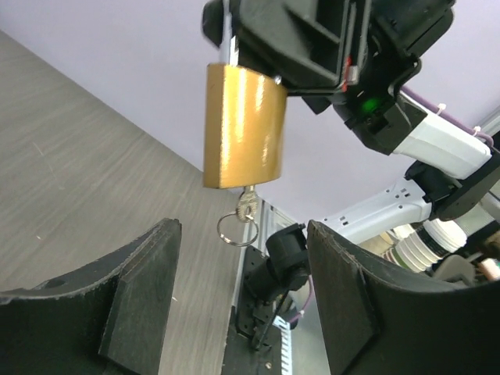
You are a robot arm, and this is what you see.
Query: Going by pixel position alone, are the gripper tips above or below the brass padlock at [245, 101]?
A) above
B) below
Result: B
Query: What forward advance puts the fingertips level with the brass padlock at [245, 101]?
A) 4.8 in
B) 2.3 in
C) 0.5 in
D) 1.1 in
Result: D
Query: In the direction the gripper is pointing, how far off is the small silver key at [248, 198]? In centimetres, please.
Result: 1.2 cm
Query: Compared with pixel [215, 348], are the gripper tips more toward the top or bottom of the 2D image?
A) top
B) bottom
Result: A
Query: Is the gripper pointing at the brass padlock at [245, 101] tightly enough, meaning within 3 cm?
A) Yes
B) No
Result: B
